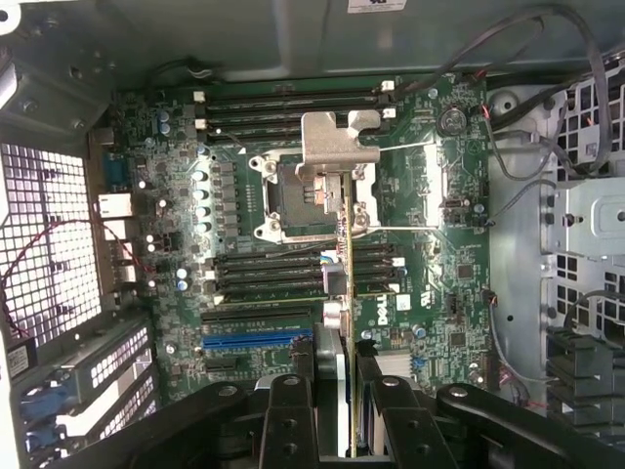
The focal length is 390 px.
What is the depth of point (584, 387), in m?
0.255
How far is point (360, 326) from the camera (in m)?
0.324
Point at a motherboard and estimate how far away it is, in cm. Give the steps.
Location: (244, 234)
Opposite edges: (134, 244), (487, 231)
Apparent span = sqrt((487 - 134)^2 + (244 - 231)^2) = 353 px
Real span ≈ 28.9 cm
Distance from the camera = focal length * real span / apparent span = 390 * 28.9 / 353 = 31.9 cm
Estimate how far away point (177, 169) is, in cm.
30.7
